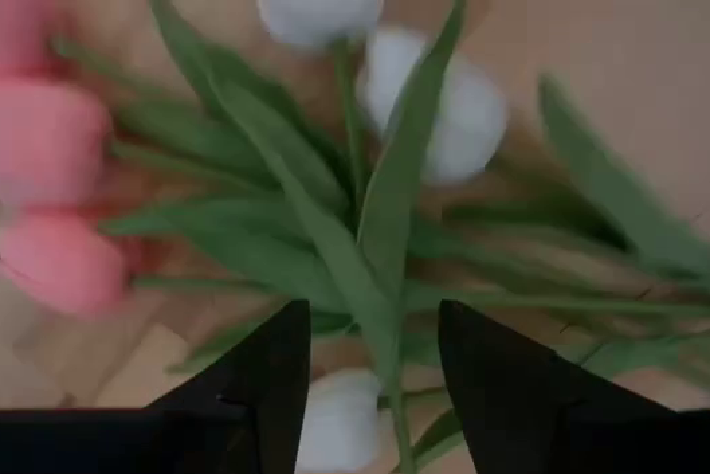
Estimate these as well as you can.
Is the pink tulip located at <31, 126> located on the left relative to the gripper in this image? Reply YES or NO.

YES

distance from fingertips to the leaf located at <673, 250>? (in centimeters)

9.6

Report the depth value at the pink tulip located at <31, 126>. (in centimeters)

12.4

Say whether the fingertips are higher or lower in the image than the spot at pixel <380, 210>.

lower

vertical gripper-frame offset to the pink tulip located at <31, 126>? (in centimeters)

up: 4.5

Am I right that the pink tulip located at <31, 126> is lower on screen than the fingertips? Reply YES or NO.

NO

